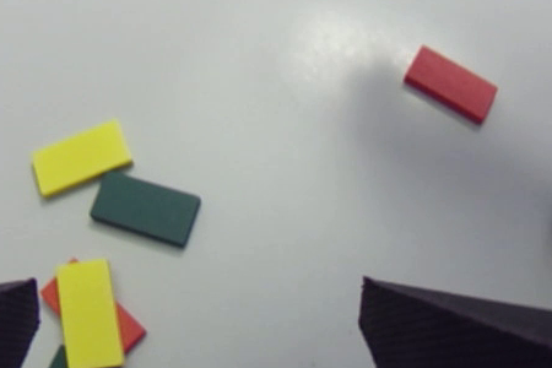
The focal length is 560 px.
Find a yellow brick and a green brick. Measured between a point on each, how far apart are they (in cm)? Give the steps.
Yellow brick: pixel (80, 157), depth ≈ 23.6 cm
Green brick: pixel (140, 206), depth ≈ 22.5 cm
Gap in the image plane ≈ 3.3 cm
Depth gap = 23.6 − 22.5 = 1.1 cm
Straight-line distance = √(gap in the image plane² + depth gap²) = √(3.3² + 1.1²) = 3.5 cm
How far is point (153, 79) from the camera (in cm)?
25.5
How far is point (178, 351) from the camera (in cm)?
20.4
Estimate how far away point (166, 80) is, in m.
0.254
